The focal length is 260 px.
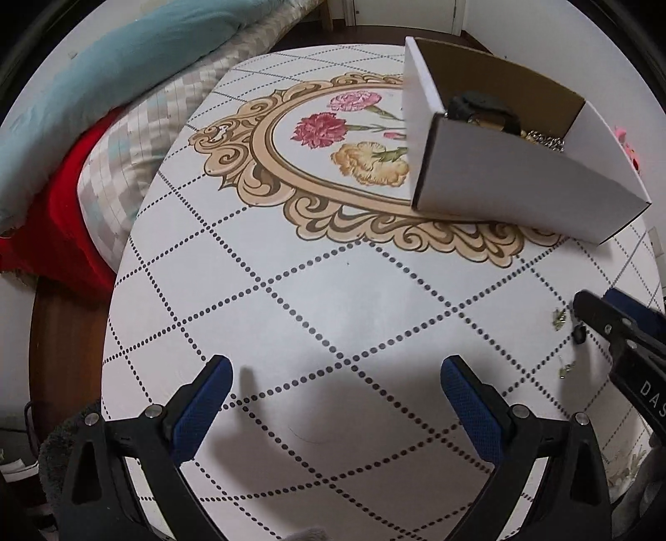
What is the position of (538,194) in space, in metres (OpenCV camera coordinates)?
(0.114, -0.049, 0.103)

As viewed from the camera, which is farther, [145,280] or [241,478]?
[145,280]

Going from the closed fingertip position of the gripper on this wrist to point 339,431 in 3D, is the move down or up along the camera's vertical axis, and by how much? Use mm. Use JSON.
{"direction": "down", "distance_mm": 40}

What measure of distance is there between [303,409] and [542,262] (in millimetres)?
173

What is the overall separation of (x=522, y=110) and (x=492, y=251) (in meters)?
0.152

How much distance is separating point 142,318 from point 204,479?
116mm

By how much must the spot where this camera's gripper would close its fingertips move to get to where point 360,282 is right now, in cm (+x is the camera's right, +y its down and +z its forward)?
(1.4, -3.5, 0.5)

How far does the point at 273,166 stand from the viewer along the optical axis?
0.169 meters

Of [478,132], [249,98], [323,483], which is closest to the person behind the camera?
[478,132]

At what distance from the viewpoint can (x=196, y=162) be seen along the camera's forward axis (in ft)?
0.599

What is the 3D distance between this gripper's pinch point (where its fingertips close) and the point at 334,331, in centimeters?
1.0

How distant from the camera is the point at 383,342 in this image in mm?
125

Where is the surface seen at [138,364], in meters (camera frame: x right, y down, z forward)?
(-0.136, 0.057, 0.132)

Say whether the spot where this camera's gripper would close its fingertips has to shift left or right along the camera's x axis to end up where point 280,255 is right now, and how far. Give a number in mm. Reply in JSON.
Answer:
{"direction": "left", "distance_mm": 31}

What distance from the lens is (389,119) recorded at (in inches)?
6.91

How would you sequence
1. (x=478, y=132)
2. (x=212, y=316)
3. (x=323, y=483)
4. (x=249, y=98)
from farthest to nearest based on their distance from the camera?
1. (x=249, y=98)
2. (x=212, y=316)
3. (x=323, y=483)
4. (x=478, y=132)

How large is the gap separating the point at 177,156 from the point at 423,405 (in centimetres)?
27.9

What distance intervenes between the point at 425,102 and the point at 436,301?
10.0cm

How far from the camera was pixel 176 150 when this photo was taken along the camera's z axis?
194 millimetres

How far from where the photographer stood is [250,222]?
0.508ft

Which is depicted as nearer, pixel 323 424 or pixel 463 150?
pixel 463 150

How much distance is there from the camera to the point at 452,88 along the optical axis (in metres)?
0.146

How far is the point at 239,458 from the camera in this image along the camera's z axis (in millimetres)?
111

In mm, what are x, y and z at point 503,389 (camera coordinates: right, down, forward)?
(92, 59, 109)

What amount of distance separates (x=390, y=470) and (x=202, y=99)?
17.85 inches

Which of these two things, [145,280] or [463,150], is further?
[145,280]

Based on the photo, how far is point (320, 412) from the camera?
117mm
